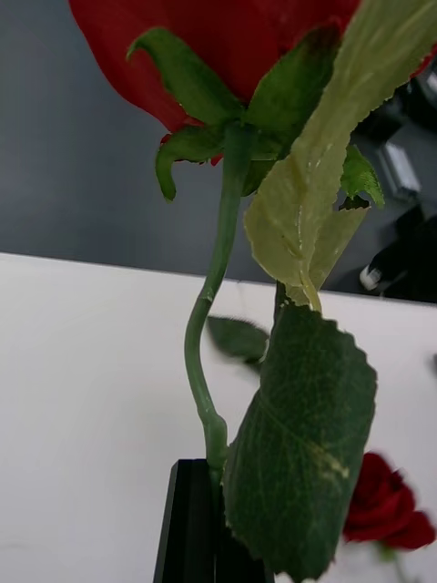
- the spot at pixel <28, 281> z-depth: 13 in.
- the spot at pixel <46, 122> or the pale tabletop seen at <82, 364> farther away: The spot at pixel <46, 122>.
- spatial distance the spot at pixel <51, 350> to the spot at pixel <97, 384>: 2 in.
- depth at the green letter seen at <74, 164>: Not in view.
